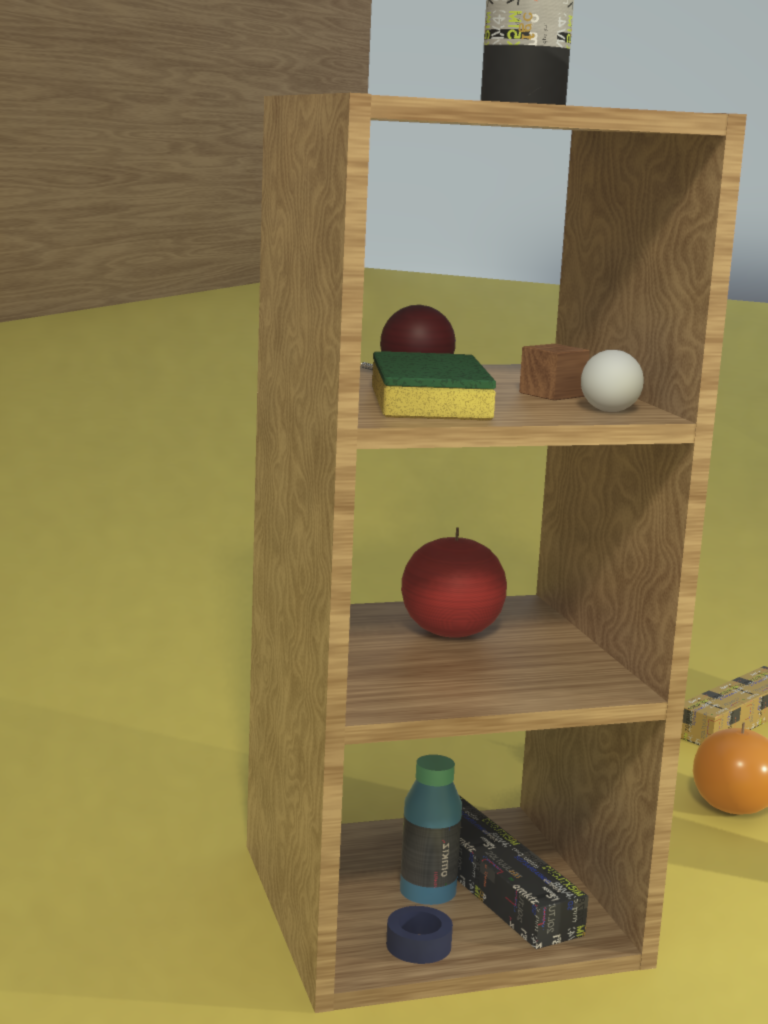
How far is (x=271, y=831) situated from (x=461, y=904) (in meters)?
0.160

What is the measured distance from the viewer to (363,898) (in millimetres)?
1135

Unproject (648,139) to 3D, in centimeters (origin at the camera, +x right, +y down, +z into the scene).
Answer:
(18.8, -26.5, 102.6)

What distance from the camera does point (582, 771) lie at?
1.169 m

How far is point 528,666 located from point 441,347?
24.6 cm

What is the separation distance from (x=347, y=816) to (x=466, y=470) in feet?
4.627

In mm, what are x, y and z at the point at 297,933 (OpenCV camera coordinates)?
(-63, 308, 1054)

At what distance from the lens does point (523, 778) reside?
1.293 m

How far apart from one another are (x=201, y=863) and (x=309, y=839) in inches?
9.02

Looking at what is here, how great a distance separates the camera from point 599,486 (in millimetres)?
1122

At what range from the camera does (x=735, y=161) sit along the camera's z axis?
931 mm

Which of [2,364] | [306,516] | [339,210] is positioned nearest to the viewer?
[339,210]

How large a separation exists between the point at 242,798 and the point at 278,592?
31.9 cm

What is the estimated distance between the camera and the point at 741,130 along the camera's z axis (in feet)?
3.039

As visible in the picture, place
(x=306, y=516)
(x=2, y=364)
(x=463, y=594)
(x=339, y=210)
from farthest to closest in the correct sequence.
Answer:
(x=2, y=364) → (x=463, y=594) → (x=306, y=516) → (x=339, y=210)

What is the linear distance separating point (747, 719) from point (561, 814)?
0.388 meters

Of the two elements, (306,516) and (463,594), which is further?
(463,594)

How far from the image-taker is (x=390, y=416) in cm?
94.3

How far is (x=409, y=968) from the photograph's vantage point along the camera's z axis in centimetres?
104.3

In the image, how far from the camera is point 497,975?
3.425 ft

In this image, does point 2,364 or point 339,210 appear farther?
point 2,364

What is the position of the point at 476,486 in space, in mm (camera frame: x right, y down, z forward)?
(162, -45, 2535)
